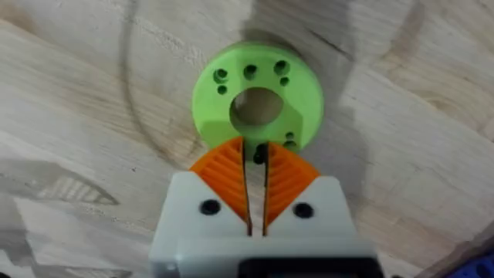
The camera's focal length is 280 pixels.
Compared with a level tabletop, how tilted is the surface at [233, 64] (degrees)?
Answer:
2
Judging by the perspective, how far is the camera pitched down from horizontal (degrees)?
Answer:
60
